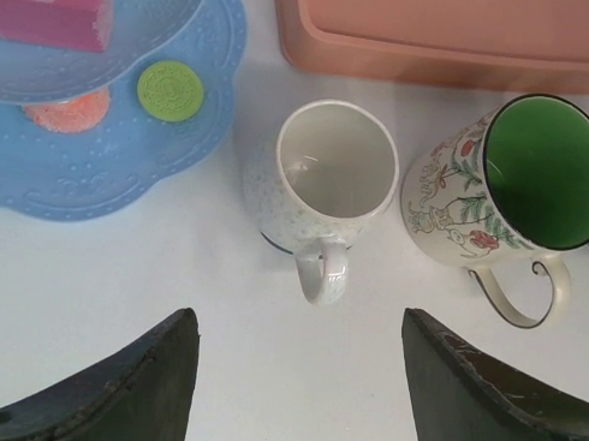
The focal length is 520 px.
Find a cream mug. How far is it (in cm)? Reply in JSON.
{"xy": [322, 170], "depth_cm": 38.8}
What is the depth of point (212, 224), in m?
0.370
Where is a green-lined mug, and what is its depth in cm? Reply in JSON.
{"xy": [510, 190], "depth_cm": 41.1}
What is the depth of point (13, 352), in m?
0.323
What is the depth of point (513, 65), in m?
0.418
